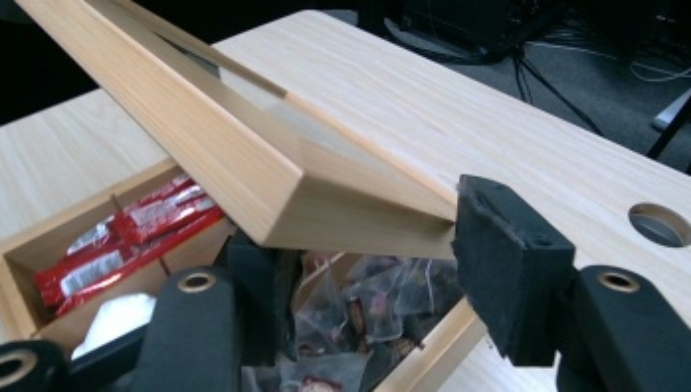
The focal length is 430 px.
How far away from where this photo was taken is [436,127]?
0.460 meters

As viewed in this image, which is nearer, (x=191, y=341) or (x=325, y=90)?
(x=191, y=341)

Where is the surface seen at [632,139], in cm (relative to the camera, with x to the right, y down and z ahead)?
(95.6, -18.9, 142.5)

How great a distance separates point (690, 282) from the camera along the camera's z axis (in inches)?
13.03

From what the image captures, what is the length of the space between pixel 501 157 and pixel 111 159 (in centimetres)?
38.7

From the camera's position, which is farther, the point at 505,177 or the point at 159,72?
the point at 505,177

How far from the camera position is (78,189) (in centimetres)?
39.4

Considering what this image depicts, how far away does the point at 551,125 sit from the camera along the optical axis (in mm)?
465

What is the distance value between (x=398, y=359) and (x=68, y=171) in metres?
0.361

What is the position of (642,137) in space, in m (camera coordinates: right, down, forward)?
(0.996, -0.197, 1.435)

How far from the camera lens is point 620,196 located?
393 millimetres

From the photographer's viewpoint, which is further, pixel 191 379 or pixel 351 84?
pixel 351 84

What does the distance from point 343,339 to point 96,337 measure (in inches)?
5.02

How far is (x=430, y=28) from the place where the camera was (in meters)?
1.774

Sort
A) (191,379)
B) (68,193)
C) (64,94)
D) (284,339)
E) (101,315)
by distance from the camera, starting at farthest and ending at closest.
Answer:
1. (64,94)
2. (68,193)
3. (101,315)
4. (284,339)
5. (191,379)

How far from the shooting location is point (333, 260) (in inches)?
9.97

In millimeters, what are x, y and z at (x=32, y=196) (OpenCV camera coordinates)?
(-285, 1, 387)

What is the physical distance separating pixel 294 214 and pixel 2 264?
0.883 feet

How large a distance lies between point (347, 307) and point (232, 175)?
190mm

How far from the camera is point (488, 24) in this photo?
1.636 metres

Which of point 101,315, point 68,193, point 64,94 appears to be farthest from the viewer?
point 64,94

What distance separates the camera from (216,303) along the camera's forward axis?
6.4 centimetres

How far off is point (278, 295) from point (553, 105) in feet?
5.601
